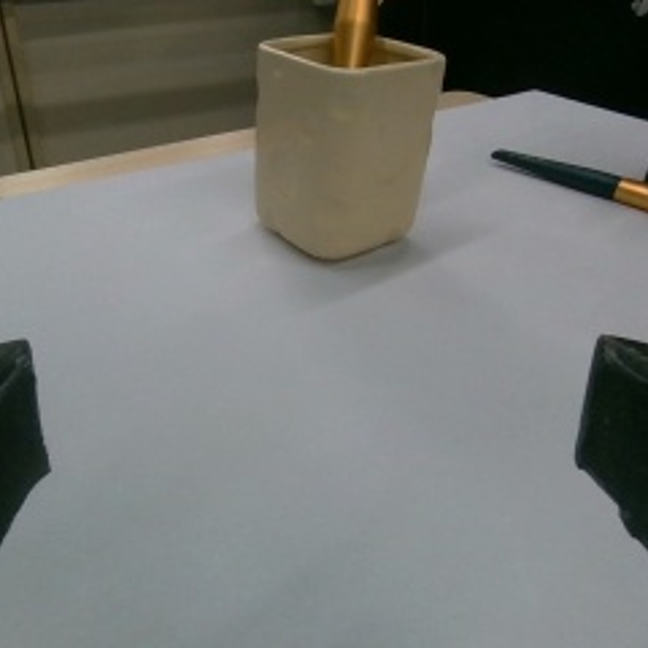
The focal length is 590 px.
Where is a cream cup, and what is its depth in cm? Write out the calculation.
Pixel: (344, 144)
Edge pixels: (351, 71), (351, 255)
Size in pixels = 255 - 71 = 184 px
Real size ≈ 10.0 cm
Depth = focal length * real size / size in pixels = 590 * 10.0 / 184 = 32.1 cm
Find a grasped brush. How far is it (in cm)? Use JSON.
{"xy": [625, 193], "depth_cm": 41.6}
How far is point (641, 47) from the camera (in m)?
0.91
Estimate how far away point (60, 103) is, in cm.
142.5
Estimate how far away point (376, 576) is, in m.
0.18
